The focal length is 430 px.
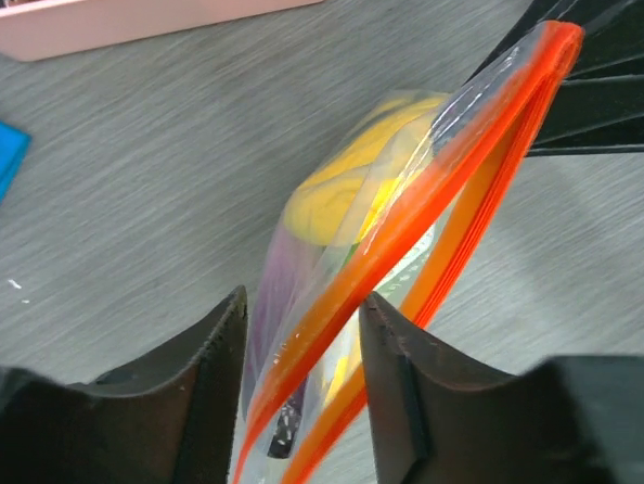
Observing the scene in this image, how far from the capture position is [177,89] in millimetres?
356

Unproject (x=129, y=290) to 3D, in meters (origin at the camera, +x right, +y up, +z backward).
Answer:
(-0.164, -0.041, -0.359)

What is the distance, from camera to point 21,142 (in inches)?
13.58

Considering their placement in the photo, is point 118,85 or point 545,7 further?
point 118,85

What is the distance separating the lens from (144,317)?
360 millimetres

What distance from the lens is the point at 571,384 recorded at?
38mm

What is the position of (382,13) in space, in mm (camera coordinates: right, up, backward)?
(51, 193, -359)

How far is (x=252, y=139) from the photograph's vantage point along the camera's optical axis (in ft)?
1.178

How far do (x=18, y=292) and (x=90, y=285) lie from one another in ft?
0.202

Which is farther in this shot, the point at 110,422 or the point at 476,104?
the point at 476,104

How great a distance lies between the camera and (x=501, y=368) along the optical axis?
0.369 meters

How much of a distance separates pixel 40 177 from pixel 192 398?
1.187 ft

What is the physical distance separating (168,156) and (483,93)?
29.8cm

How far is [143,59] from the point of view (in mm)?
355

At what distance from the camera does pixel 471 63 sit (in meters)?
0.362

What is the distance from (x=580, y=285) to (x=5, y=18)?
47.9cm

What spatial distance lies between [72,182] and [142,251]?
83 mm

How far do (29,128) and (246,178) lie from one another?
0.188m

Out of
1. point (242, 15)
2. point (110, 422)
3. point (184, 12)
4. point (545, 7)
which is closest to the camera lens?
point (110, 422)

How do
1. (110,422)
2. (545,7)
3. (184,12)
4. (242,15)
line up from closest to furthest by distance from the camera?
(110,422)
(545,7)
(184,12)
(242,15)

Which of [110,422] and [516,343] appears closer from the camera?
[110,422]

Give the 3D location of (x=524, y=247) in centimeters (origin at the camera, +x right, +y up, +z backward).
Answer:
(17.4, -0.5, -36.7)

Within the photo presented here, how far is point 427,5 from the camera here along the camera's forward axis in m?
0.360
